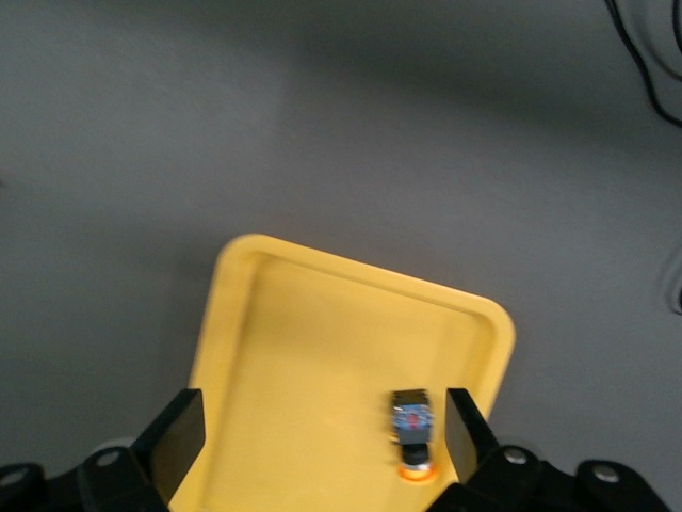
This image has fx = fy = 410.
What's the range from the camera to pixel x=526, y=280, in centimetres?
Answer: About 37.3 cm from the camera.
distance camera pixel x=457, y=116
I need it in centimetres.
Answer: About 35.8 cm from the camera.
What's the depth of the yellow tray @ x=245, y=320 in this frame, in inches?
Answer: Depth: 15.6 in.
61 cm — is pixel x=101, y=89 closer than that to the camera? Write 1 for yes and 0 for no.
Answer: 1
